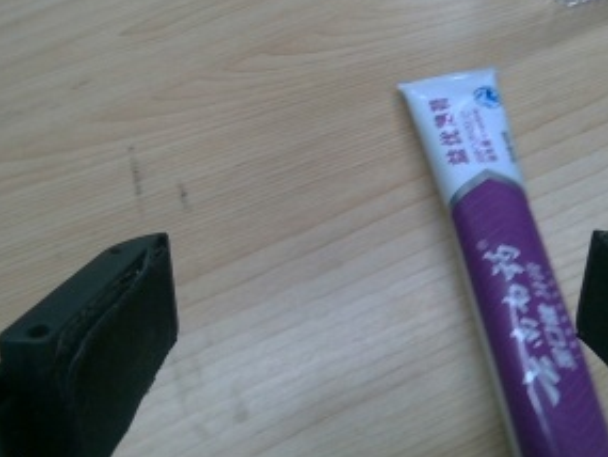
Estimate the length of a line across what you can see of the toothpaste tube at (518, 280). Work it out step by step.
True span ~ 2.8 cm
Opposite edges: (474, 295), (551, 270)
Span in the image = sqrt((551 - 474)**2 + (295 - 270)**2) = 81 px
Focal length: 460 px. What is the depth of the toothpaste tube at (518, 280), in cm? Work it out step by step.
Distance from the camera = focal length * true span / span in the image = 460 * 2.8 / 81 = 15.9 cm
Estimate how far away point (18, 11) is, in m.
0.287
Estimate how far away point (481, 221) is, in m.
0.172
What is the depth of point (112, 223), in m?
0.218
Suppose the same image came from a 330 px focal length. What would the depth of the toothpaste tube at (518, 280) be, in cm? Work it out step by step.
Distance from the camera = focal length * true span / span in the image = 330 * 2.8 / 81 = 11.4 cm
